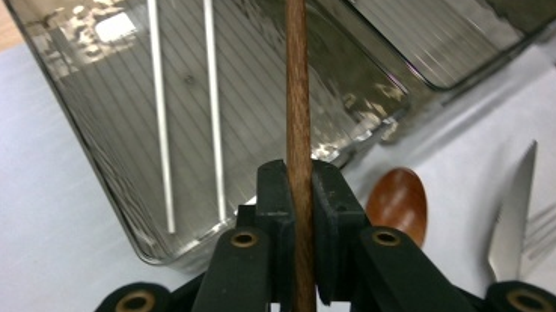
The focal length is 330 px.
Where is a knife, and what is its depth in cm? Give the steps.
Position in the image: (508, 231)
Endpoints: (500, 209), (526, 213)
Size in pixels = sqrt((526 - 500)**2 + (213 - 209)**2) = 26 px
Real size ~ 1.8 cm
Distance from the camera = focal length * real size / size in pixels = 330 * 1.8 / 26 = 22.8 cm
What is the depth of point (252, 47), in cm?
27.2
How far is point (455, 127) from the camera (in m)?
0.254
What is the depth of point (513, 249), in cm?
20.9
